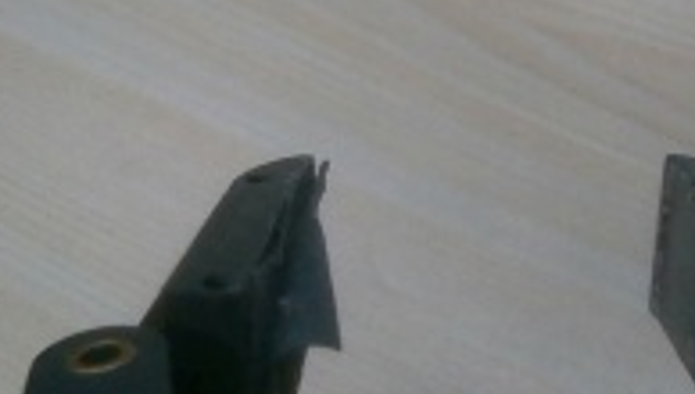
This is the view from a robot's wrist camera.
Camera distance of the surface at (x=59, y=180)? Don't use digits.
nineteen centimetres
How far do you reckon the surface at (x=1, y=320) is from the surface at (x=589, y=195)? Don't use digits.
thirteen centimetres
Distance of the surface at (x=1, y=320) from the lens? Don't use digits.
eighteen centimetres
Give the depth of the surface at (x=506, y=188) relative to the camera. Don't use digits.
eighteen centimetres
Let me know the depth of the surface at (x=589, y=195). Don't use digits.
seventeen centimetres
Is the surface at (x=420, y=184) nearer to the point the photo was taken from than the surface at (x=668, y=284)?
no
